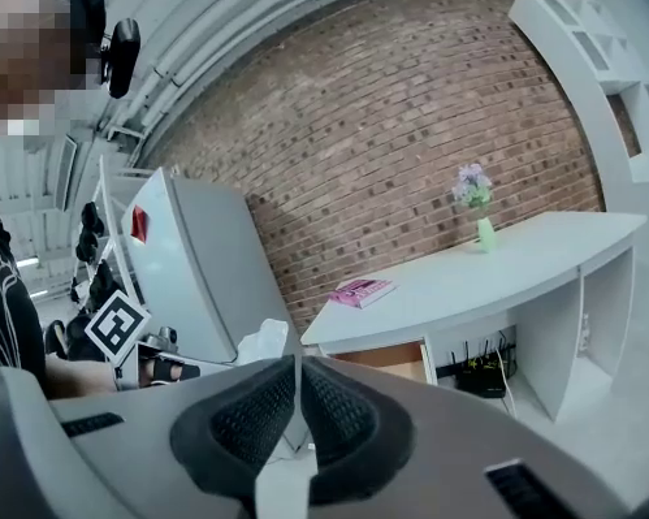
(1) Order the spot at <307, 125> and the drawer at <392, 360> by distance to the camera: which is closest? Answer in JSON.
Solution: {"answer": "drawer at <392, 360>"}
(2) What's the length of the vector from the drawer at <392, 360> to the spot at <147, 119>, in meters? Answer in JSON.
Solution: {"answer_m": 2.377}
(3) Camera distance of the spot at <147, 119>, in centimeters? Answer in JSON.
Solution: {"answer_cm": 105.2}
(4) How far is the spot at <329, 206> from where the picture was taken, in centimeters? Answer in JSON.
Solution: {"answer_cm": 112.9}
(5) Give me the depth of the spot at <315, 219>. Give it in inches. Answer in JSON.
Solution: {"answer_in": 45.9}
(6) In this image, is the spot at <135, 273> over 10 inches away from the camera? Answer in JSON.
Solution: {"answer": true}
